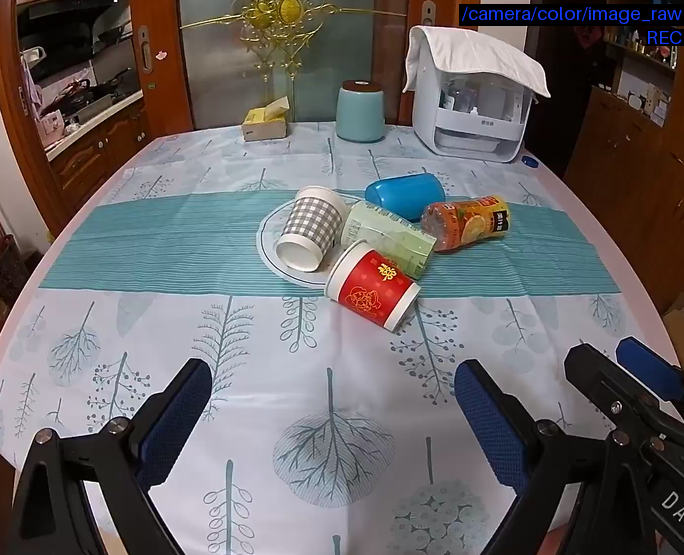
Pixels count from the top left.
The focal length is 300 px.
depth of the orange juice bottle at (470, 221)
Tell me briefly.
I'd say 361 mm.
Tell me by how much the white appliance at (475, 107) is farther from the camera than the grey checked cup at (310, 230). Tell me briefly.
Looks like 202 mm.
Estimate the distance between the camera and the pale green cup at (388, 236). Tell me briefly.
Estimated at 330 mm.
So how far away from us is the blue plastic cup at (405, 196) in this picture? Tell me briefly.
About 396 mm.
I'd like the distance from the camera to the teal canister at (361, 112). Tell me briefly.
The depth is 587 mm.
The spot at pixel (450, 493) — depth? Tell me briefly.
Estimated at 193 mm.
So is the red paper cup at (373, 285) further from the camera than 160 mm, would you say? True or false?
True.
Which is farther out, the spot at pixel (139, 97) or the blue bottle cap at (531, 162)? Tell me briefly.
The more distant is the spot at pixel (139, 97).
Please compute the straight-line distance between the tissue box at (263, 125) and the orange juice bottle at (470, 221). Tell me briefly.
The distance is about 510 mm.
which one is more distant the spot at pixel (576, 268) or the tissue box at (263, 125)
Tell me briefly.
My answer is the tissue box at (263, 125).
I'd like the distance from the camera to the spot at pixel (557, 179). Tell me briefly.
Somewhere near 622 mm.
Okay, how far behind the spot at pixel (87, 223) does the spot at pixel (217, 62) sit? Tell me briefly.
Close to 190 mm.
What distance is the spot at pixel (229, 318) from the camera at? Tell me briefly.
It's 306 mm away.
